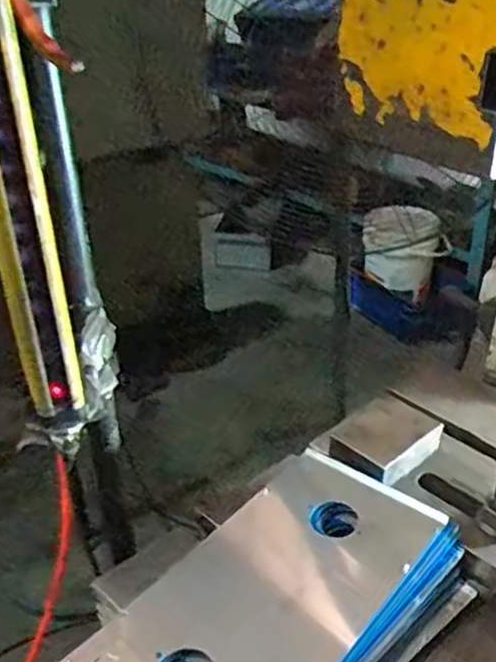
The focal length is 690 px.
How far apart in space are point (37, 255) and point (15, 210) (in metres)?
0.037

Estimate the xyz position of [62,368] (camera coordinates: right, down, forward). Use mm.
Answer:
(-136, 30, 532)

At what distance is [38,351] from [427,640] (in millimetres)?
363

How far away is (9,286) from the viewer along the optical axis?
50.6 centimetres

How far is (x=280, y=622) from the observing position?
633 millimetres

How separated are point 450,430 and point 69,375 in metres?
0.346

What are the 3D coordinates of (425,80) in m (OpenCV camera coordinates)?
(0.066, -0.091, 0.256)

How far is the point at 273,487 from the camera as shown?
1.949 ft

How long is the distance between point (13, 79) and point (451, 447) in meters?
0.461

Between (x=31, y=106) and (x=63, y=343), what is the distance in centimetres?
15.8

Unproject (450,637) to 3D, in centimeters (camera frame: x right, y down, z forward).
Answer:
(15.8, 24.1, 50.6)

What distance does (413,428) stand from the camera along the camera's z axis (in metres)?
0.620

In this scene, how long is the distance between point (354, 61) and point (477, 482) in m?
0.451

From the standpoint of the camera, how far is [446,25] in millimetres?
246

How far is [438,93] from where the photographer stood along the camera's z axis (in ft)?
0.835

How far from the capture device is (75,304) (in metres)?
0.552

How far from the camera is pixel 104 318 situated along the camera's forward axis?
0.592 m

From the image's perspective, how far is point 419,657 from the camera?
0.495 m
